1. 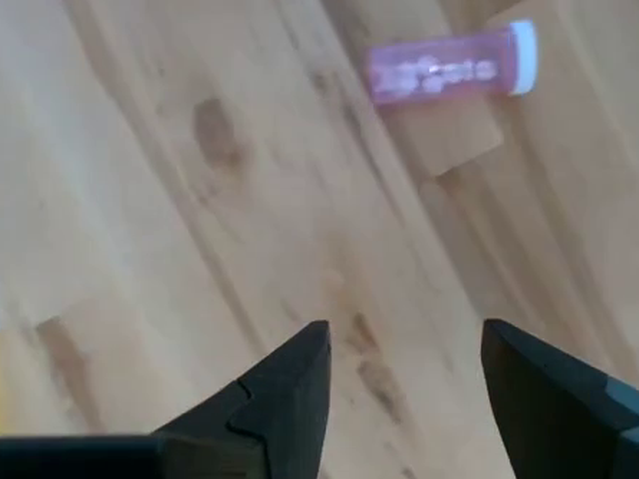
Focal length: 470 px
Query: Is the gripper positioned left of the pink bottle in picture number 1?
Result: yes
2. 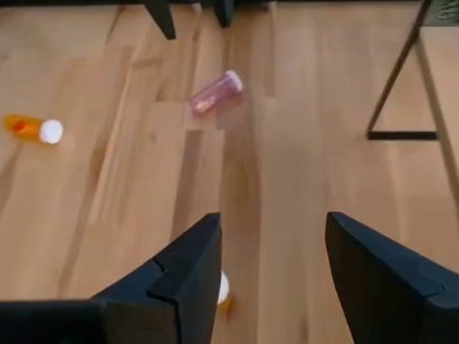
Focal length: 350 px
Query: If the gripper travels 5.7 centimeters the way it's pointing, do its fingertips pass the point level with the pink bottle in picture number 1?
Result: no
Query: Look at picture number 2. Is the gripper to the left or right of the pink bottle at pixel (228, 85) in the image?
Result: right
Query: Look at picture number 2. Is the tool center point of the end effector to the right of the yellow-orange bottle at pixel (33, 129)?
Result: yes
